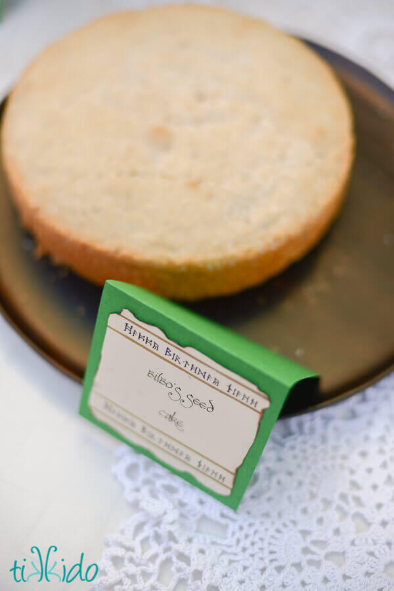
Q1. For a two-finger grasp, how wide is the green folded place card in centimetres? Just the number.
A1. 9.2

